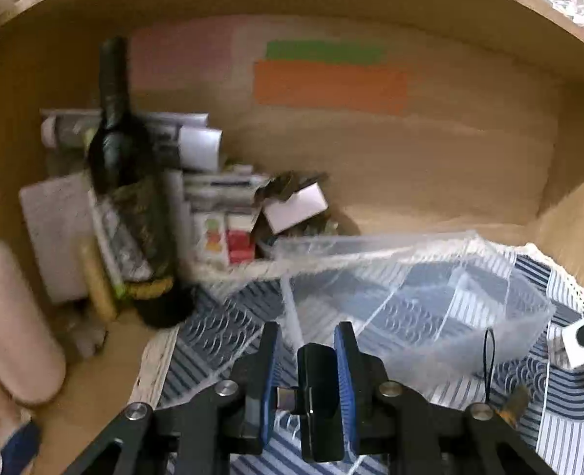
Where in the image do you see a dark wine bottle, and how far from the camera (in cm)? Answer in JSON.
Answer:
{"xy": [133, 194], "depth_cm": 22.4}

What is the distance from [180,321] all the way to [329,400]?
0.245 meters

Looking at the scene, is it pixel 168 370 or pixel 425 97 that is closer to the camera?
pixel 168 370

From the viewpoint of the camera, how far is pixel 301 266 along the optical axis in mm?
350

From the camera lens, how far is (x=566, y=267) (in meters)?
0.353

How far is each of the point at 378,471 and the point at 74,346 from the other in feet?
1.066

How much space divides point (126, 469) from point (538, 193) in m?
0.632

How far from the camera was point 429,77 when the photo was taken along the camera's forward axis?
34.1 centimetres

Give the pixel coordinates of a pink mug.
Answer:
(6,326)

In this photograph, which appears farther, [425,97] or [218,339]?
[425,97]

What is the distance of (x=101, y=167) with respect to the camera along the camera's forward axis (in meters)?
0.210

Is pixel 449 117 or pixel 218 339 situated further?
pixel 449 117

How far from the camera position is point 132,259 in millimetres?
248

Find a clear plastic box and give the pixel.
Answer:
(412, 292)

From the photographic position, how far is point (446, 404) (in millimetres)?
206

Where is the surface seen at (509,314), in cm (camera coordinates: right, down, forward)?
(24.6, 8.4, 26.6)

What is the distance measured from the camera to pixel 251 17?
12.03 inches

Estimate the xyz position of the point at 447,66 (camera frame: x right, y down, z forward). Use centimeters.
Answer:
(21.1, -24.4, 33.0)

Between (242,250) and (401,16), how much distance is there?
0.358 metres

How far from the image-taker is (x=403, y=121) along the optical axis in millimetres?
375

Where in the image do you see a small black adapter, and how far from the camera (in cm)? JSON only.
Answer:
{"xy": [319, 402], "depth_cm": 9.4}

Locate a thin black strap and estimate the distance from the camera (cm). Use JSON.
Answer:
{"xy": [487, 356], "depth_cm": 21.9}
